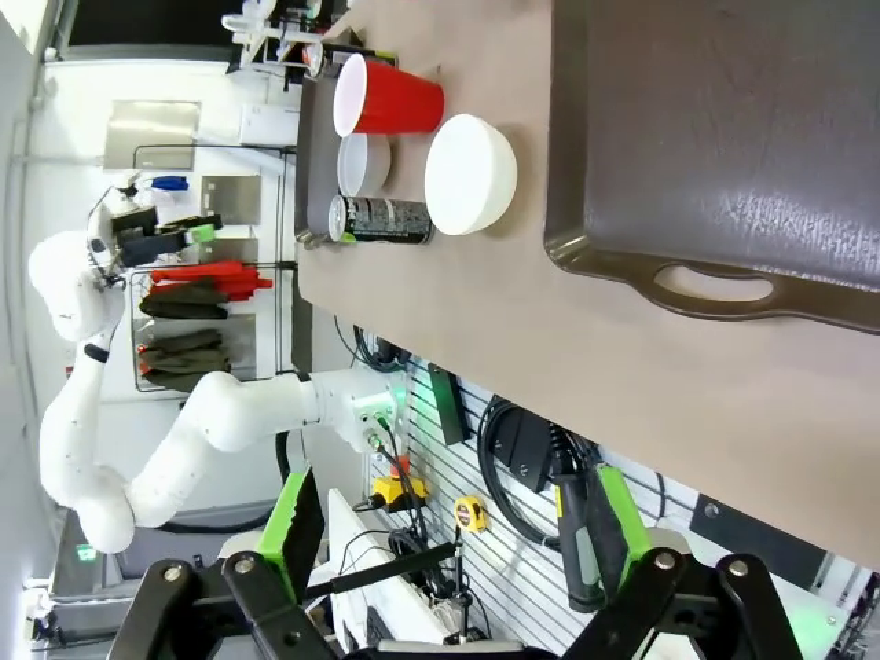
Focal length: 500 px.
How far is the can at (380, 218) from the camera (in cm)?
56.1
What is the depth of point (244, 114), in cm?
342.1
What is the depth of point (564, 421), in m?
0.41
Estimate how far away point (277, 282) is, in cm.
403.2
